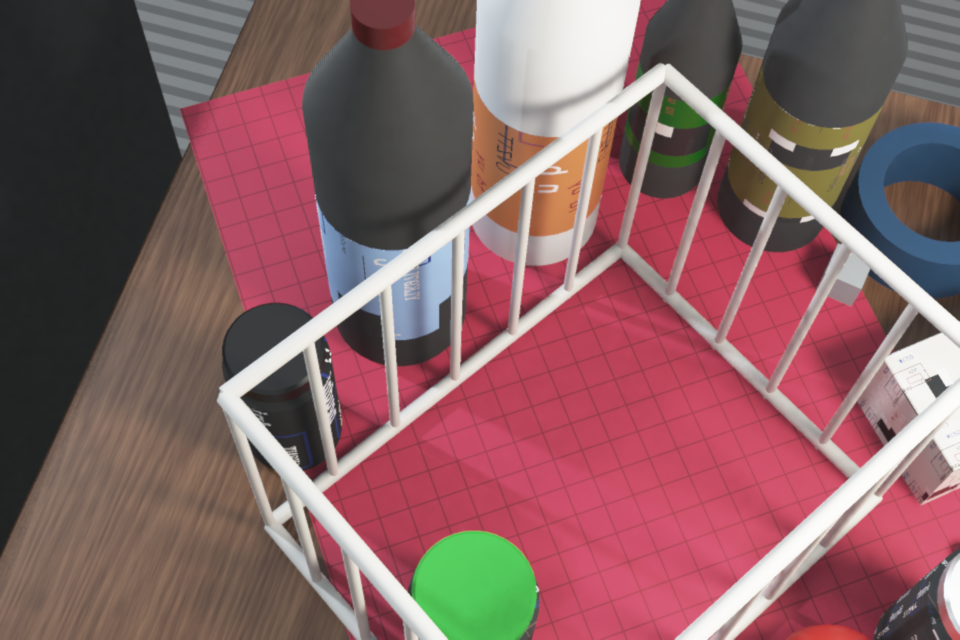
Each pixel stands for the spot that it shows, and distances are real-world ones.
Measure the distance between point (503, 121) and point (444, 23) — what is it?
25.1 centimetres

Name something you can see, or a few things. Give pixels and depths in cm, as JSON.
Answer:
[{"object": "jar", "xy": [477, 588], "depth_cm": 72.6}]

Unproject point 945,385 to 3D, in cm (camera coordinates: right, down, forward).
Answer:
(28.0, 3.9, 83.3)

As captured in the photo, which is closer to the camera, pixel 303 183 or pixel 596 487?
pixel 596 487

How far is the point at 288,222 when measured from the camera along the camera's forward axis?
94.5 cm

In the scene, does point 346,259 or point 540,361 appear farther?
point 540,361

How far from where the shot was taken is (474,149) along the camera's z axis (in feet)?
2.84

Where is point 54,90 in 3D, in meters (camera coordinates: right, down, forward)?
(-0.337, -0.182, 1.098)

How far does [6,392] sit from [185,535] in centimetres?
38.7

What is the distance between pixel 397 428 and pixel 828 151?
0.31 metres

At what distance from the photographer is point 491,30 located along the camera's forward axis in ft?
2.42

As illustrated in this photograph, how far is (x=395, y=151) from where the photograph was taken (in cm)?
68.3

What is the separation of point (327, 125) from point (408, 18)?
0.08 metres

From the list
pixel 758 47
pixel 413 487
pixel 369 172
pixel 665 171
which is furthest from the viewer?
pixel 758 47

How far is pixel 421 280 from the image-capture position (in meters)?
0.80

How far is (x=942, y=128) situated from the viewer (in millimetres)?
936

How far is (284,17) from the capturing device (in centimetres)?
102.2

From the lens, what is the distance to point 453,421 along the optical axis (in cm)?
88.4
